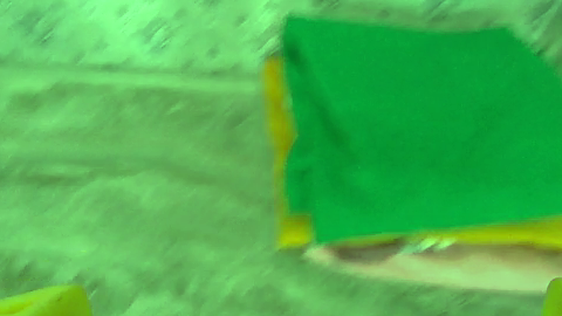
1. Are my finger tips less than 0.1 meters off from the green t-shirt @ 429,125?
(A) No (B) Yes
A
